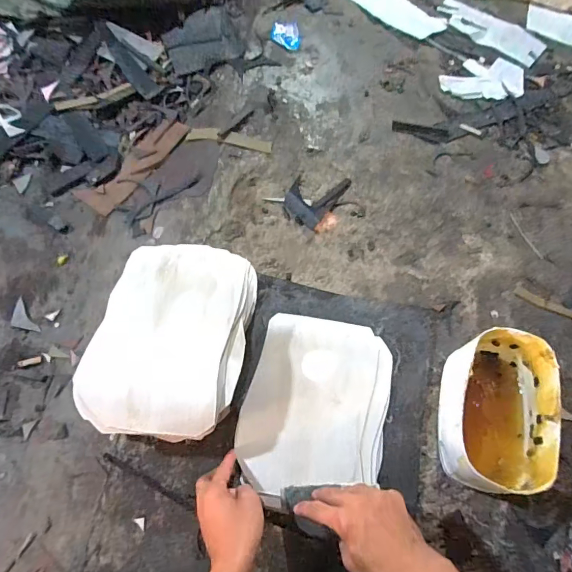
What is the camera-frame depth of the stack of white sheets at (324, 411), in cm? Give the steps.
Edges: (280, 313), (280, 511)
Real size across the view ≈ 29.1 cm
Size in pixels = 511 - 313 = 198 px
Focal length ≈ 400 px
Depth = focal length · real size / size in pixels = 400 · 29.1 / 198 = 58.8 cm
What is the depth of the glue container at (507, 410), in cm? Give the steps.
Edges: (499, 327), (499, 494)
Real size across the view ≈ 23.6 cm
Size in pixels = 494 - 327 = 167 px
Depth = focal length · real size / size in pixels = 400 · 23.6 / 167 = 56.5 cm
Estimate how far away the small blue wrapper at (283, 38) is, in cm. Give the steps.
Edges: (270, 36), (300, 36)
Real size across the view ≈ 7.1 cm
Size in pixels = 300 - 270 = 30 px
Depth = focal length · real size / size in pixels = 400 · 7.1 / 30 = 94.7 cm
